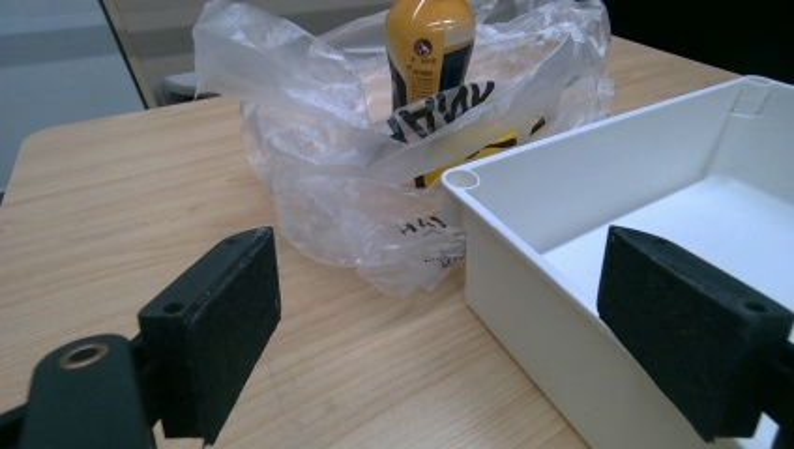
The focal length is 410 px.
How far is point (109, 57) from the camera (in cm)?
113.6
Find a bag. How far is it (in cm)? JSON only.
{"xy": [339, 154], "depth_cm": 20.8}
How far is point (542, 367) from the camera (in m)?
0.184
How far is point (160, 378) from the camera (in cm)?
6.4
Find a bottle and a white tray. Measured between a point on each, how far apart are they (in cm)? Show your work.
Bottle: at (427, 23), depth ≈ 24.3 cm
White tray: at (676, 171), depth ≈ 30.7 cm
Difference in the image plane ≈ 21.0 cm
Depth difference = 30.7 - 24.3 = 6.4 cm
Straight-line distance = √(difference in the image plane² + depth difference²) = √(21.0² + 6.4²) = 22.0 cm
